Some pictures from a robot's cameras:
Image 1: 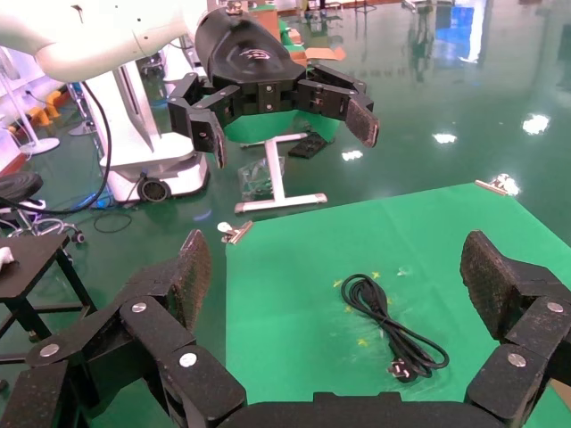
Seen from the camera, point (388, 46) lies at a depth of two hundred one centimetres.
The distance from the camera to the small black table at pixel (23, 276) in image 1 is fifty-five centimetres.
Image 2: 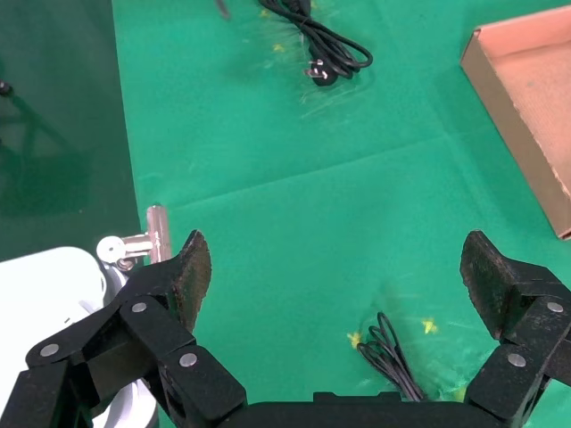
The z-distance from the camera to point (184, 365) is eight centimetres.
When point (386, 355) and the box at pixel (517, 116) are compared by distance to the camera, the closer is point (386, 355).
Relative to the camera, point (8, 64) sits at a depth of one hundred fifty centimetres.
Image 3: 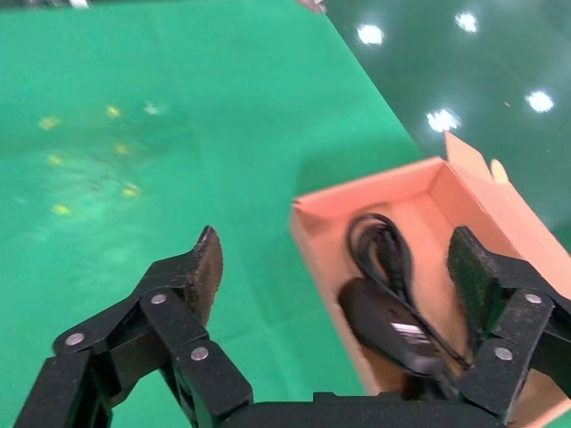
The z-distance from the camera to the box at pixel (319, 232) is thirty-nine centimetres.
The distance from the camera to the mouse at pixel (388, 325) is thirty-one centimetres.
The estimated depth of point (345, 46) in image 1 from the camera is two hundred six centimetres.
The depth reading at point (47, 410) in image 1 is seven centimetres.
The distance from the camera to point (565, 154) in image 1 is ninety-three centimetres.
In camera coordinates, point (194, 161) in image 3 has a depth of forty-three centimetres.
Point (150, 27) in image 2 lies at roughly forty-eight centimetres from the camera.
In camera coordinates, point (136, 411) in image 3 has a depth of twenty-nine centimetres.
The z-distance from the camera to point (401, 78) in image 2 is forty-five centimetres.
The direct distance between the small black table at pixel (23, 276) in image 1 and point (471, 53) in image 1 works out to one hundred ninety centimetres.
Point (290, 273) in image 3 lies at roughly thirty-seven centimetres from the camera.
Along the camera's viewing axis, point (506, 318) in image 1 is eleven centimetres out.
